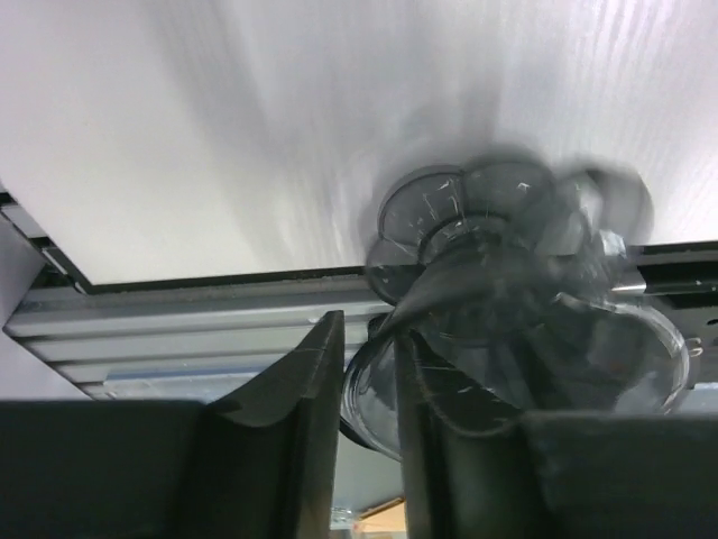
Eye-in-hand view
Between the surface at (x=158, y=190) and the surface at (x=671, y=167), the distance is eight inches.
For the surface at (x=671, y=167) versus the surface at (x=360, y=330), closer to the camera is the surface at (x=671, y=167).
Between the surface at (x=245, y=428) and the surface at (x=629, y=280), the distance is ten inches.
